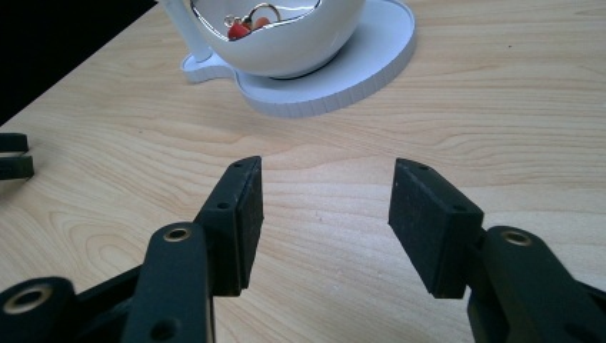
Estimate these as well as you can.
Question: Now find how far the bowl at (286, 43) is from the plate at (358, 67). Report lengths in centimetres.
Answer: 6.2

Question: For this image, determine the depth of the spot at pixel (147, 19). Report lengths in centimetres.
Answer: 57.9

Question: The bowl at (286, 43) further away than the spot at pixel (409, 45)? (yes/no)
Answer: No.

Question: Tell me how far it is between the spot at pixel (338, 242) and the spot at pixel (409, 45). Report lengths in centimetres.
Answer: 16.9

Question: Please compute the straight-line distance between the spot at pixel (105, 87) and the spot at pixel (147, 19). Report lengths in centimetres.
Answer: 22.3

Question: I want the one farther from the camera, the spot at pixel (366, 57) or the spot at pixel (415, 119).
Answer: spot at pixel (366, 57)

